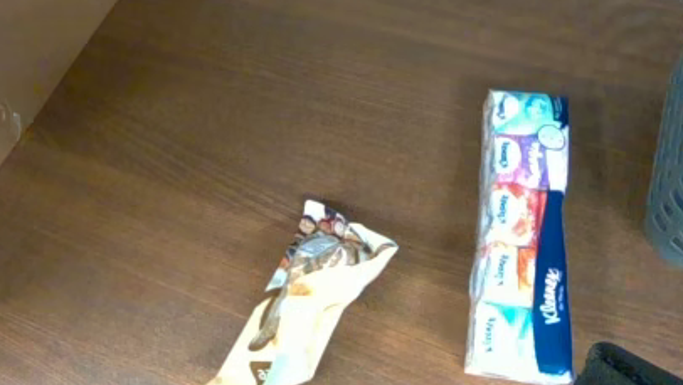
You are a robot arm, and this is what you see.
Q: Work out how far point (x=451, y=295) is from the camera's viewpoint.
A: ~20.3 inches
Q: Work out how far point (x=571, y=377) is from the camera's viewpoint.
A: ~17.0 inches
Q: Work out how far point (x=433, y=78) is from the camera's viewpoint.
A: ~24.7 inches
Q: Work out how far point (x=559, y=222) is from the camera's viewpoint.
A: ~18.7 inches
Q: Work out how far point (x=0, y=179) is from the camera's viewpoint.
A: ~24.2 inches
